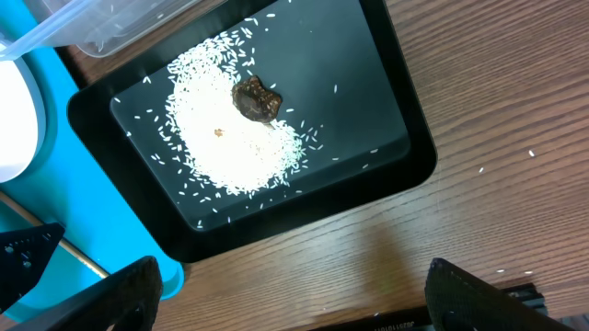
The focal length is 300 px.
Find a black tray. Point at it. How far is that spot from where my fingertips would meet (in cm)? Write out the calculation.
Where the fingertips would meet: at (291, 273), depth ~ 9.5 cm
Black tray: at (410, 161), depth ~ 27.0 cm
Forward = object depth - fingertip depth = 27.0 - 9.5 = 17.5 cm
Right of the fingertips ~ 10.8 cm
Down from the fingertips ~ -3.8 cm
Distance = sqrt(forward**2 + right**2 + down**2) = sqrt(17.5**2 + 10.8**2 + (-3.8)**2) = 20.9 cm
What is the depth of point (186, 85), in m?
0.270
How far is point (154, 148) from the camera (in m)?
0.300
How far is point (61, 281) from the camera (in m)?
0.393
